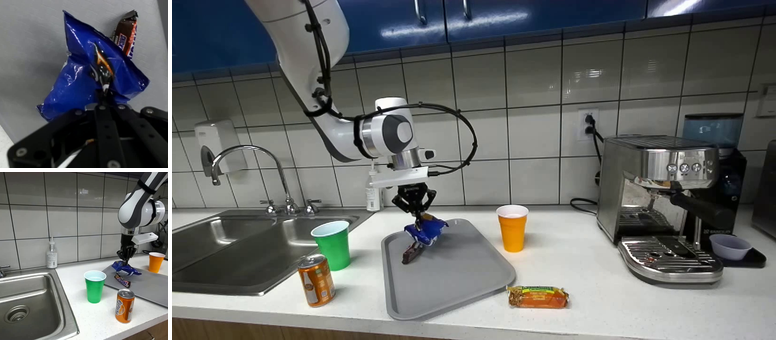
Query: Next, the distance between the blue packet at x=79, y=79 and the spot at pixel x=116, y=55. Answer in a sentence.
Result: The segment joining the blue packet at x=79, y=79 and the spot at pixel x=116, y=55 has a length of 39 millimetres.
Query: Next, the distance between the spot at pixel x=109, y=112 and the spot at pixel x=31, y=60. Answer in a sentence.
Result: The segment joining the spot at pixel x=109, y=112 and the spot at pixel x=31, y=60 has a length of 172 millimetres.
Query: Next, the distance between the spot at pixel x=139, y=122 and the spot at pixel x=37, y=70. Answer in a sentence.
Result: The segment joining the spot at pixel x=139, y=122 and the spot at pixel x=37, y=70 has a length of 190 millimetres.
